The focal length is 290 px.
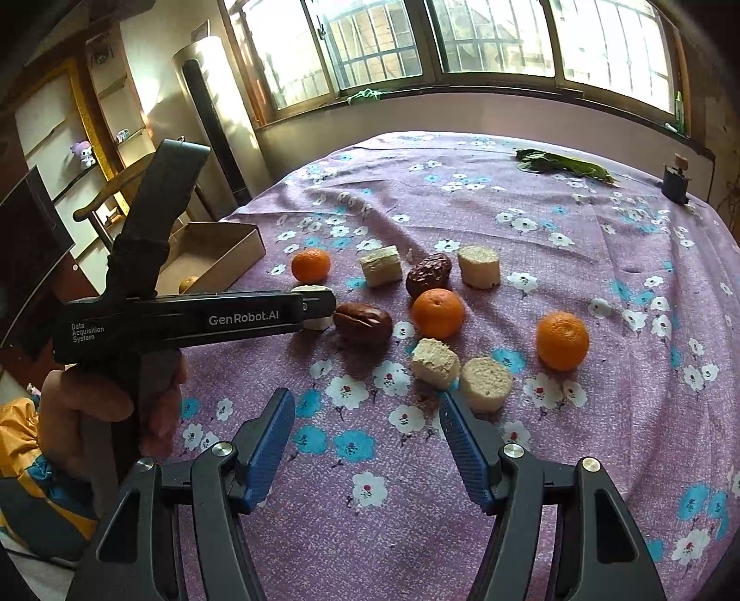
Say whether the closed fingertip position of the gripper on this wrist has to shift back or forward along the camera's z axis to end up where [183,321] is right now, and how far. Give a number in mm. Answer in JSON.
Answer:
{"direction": "back", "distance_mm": 30}

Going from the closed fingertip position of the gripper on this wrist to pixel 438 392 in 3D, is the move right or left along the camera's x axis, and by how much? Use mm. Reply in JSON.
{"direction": "right", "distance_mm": 42}

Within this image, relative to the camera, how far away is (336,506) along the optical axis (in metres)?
0.13

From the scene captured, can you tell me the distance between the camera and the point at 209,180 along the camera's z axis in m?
1.66

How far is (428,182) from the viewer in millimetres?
372

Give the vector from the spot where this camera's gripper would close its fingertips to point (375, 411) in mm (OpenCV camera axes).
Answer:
(5, 18, 33)

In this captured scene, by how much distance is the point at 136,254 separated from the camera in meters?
0.09

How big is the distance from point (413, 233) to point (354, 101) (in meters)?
1.40

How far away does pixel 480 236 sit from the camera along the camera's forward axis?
0.25 metres

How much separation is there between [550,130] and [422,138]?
0.76m

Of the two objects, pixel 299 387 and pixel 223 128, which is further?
pixel 223 128

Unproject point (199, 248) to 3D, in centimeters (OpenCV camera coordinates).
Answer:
(-26.5, -11.2, 38.8)

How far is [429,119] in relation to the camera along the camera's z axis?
1098mm

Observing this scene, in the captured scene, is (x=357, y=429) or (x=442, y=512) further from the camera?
(x=357, y=429)

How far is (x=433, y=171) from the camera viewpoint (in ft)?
1.33

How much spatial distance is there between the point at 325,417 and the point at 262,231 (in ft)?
1.05

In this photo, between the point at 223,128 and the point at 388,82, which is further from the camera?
the point at 223,128

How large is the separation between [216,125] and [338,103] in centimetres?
83.1

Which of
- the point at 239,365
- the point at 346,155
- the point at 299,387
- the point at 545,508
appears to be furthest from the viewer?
the point at 346,155

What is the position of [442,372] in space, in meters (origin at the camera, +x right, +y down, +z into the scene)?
(0.041, 0.029, 0.146)

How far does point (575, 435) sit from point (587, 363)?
5.2 centimetres

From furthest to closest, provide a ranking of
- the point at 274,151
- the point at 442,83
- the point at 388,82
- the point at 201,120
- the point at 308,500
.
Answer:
the point at 274,151
the point at 201,120
the point at 388,82
the point at 442,83
the point at 308,500

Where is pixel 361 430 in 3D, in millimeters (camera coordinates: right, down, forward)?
(-2, 64, 156)

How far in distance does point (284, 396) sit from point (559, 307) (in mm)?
196

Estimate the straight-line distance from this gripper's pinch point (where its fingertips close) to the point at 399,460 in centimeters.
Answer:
4.4

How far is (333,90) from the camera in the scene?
1.31 m

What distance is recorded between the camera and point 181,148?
0.311ft
